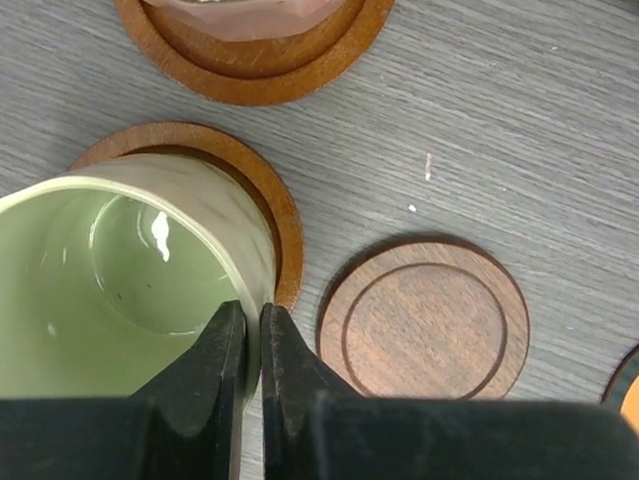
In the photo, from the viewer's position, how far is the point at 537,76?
8.61 inches

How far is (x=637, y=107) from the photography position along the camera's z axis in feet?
0.732

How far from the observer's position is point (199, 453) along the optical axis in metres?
0.061

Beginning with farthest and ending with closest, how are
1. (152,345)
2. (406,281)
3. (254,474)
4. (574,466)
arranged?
(254,474)
(406,281)
(152,345)
(574,466)

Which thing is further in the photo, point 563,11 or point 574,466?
point 563,11

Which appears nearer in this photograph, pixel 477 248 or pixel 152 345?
pixel 152 345

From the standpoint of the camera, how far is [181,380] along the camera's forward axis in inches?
3.44

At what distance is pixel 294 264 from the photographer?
0.221m

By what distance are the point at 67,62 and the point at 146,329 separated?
112 mm

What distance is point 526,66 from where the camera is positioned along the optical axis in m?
0.218

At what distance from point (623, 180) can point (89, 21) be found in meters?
0.223

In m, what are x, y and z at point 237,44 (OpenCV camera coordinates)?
(-0.031, -0.074, 0.202)

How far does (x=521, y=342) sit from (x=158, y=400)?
0.192 m

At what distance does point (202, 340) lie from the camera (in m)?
0.110

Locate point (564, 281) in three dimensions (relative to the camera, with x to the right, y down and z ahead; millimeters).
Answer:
(102, 17, 238)

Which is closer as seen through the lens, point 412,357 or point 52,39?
point 52,39

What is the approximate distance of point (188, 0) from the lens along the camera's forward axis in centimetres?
9.7

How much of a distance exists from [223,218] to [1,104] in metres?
0.129

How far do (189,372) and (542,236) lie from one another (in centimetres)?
18.3

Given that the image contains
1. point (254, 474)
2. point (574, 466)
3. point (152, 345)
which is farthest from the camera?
point (254, 474)

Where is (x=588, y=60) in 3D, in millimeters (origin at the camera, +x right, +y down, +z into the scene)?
(102, -68, 218)

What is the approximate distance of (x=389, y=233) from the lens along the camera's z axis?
0.756 feet

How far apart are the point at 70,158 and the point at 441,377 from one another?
185mm
